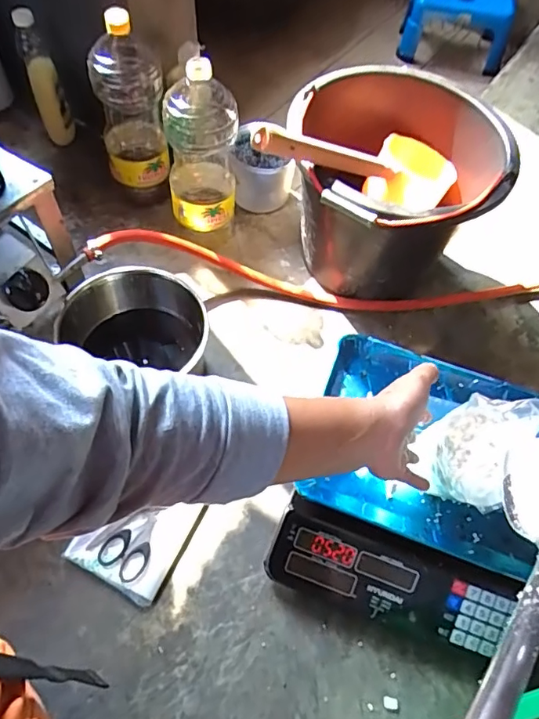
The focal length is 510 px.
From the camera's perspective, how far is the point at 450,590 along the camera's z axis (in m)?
0.590

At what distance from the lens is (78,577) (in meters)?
0.627

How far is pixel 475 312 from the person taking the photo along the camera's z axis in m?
0.864

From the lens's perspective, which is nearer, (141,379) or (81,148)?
(141,379)

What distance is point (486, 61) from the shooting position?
1289 millimetres

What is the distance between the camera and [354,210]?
2.042ft

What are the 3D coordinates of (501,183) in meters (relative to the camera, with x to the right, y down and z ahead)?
(0.303, -0.229, 0.667)

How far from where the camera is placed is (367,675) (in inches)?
23.52

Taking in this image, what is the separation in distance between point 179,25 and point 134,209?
307mm

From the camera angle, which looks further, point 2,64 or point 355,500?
point 2,64

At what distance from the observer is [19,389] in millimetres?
227

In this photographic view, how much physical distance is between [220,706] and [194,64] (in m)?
0.771

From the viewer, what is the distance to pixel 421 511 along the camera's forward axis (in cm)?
59.6

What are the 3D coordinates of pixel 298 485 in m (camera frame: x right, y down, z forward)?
(0.033, 0.145, 0.587)

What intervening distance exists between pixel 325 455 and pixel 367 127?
65.9cm

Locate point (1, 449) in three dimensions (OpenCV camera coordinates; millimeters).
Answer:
(-110, 37, 211)

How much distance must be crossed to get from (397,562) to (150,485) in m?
0.383

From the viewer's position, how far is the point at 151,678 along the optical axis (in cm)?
58.0

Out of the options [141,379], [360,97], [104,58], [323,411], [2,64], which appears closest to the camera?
[141,379]

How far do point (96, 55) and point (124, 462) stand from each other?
66.0 cm

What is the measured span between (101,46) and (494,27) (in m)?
0.988

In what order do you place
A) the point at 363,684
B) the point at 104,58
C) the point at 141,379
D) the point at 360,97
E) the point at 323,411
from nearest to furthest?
1. the point at 141,379
2. the point at 323,411
3. the point at 363,684
4. the point at 104,58
5. the point at 360,97

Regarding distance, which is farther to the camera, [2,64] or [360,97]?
[2,64]
